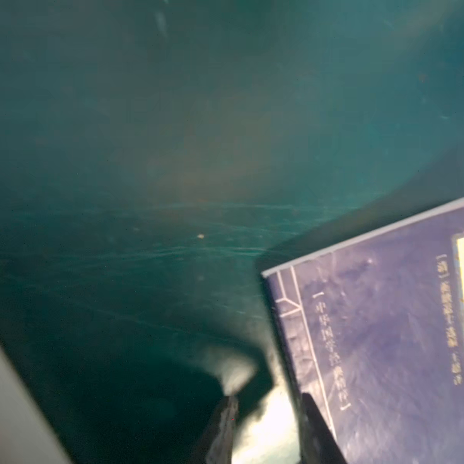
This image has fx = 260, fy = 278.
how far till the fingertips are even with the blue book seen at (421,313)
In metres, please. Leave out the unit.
0.023
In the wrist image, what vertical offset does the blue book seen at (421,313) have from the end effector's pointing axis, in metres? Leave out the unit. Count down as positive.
-0.013
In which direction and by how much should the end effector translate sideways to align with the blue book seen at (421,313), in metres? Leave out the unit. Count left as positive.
-0.065
